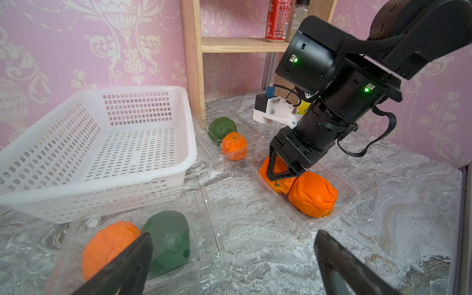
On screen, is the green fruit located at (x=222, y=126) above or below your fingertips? The green fruit located at (x=222, y=126) appears above the fingertips in the picture.
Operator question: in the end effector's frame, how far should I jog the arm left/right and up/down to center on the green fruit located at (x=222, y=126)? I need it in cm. To line the gripper up with the green fruit located at (x=222, y=126) in its own frame, it should move 3.0 cm left and 6.2 cm down.
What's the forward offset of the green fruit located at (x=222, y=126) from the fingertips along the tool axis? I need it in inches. Along the gripper's pointing direction, the green fruit located at (x=222, y=126) lies ahead of the fingertips by 13.0 in.
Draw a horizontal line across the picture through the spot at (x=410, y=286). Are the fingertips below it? No.
